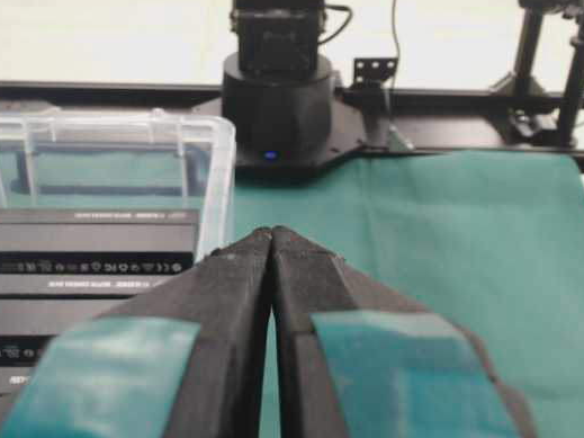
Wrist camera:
From the lens, the spot at pixel column 547, row 306 is about 110 mm away.
From the lens, the spot at pixel column 87, row 39 is about 2900 mm away.
From the lens, the spot at pixel column 432, row 78 is about 2808 mm away.
